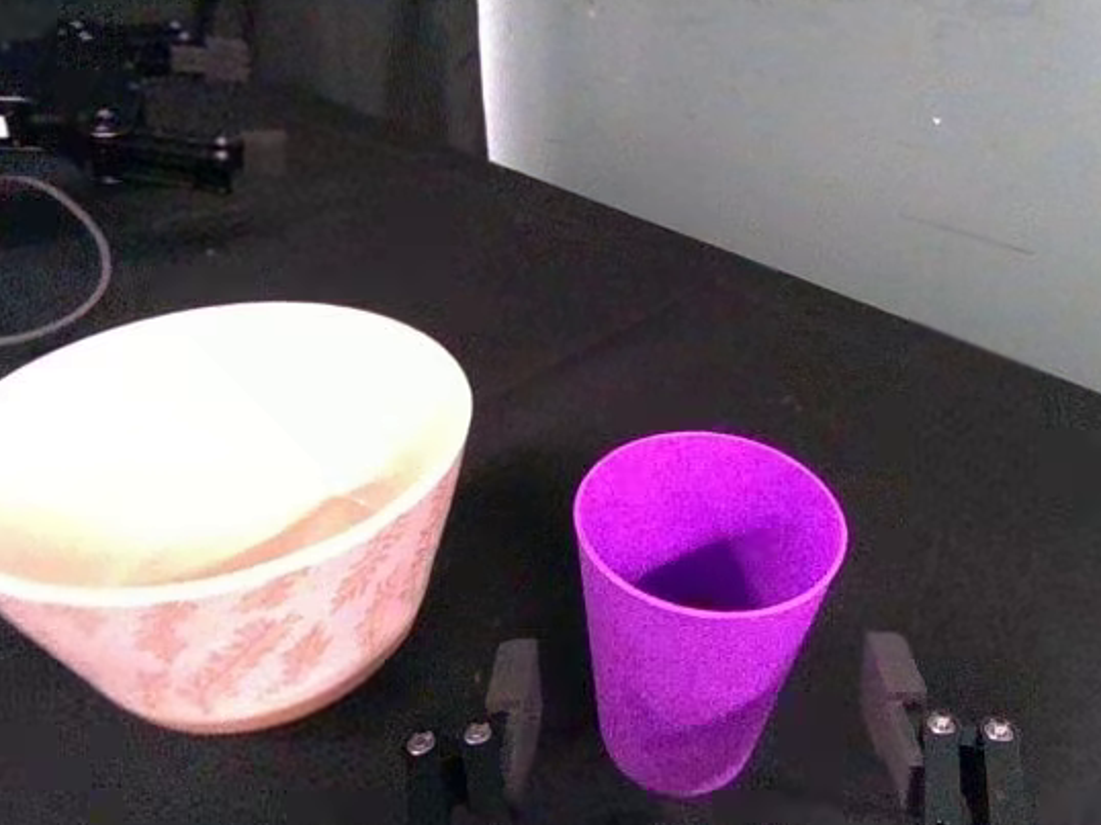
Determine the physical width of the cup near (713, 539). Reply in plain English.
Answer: roughly 0.055 meters
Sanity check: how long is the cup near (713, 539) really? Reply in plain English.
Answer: 0.096 meters or so.
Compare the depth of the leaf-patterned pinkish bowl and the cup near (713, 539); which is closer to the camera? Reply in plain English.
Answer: Closer: the cup
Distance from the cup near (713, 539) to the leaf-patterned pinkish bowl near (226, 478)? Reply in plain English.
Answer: Somewhere around 0.172 meters.
